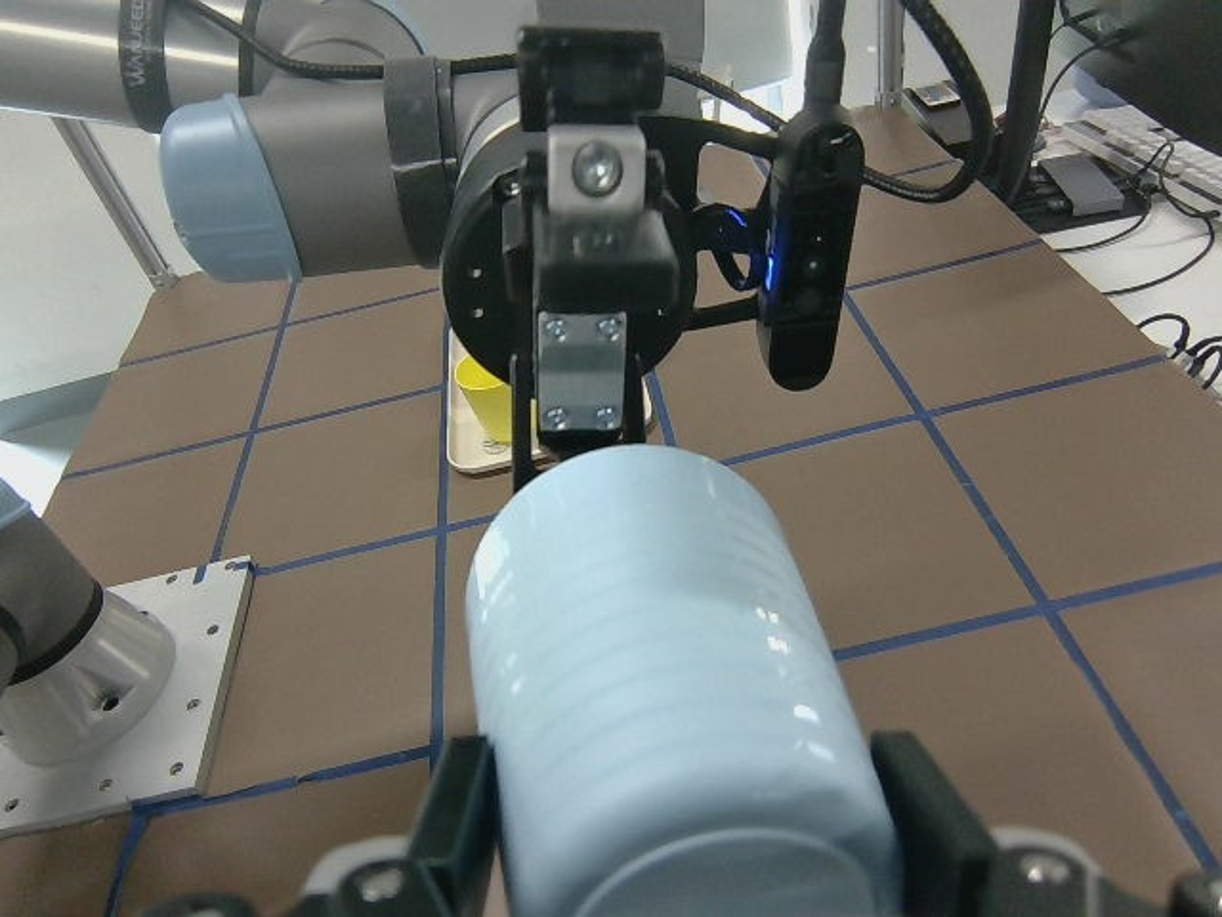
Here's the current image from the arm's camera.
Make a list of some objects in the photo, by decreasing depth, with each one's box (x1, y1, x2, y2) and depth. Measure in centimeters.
white keyboard: [1062, 107, 1222, 210], 121.5 cm
beige tray: [447, 332, 655, 476], 93.7 cm
yellow cup: [454, 355, 512, 443], 89.1 cm

